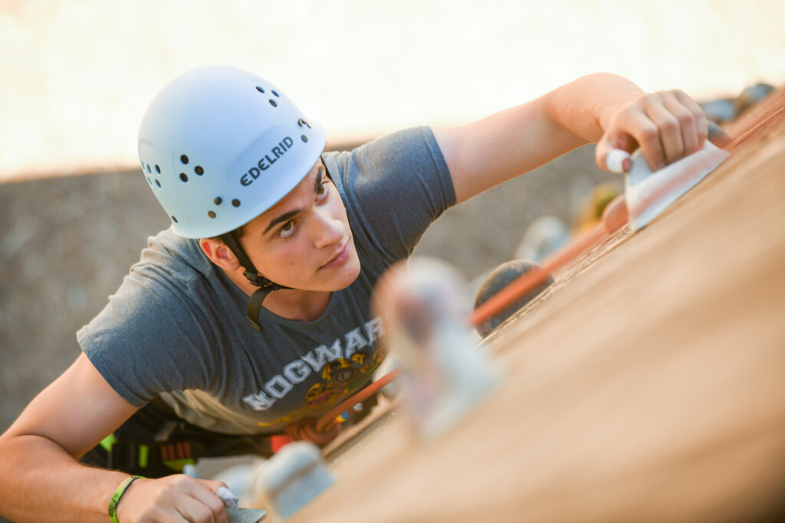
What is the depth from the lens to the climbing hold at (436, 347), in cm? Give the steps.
Edges: (402, 262), (462, 418)
Physical size across the line of sight: about 11.0 cm
Apparent size = sqrt((462 - 402)^2 + (418 - 262)^2) = 167 px
Focal length: about 1800 px
Depth = focal length * physical size / apparent size = 1800 * 11.0 / 167 = 118.6 cm
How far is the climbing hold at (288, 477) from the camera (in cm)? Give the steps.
Edges: (258, 500), (321, 453)
Physical size across the line of sight: about 8.1 cm
Apparent size = sqrt((321 - 258)^2 + (500 - 453)^2) = 79 px
Depth = focal length * physical size / apparent size = 1800 * 8.1 / 79 = 184.6 cm
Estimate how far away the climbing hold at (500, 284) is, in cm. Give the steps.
Edges: (479, 333), (550, 275)
Physical size across the line of sight: about 12.1 cm
Apparent size = sqrt((550 - 479)^2 + (333 - 275)^2) = 92 px
Depth = focal length * physical size / apparent size = 1800 * 12.1 / 92 = 236.7 cm
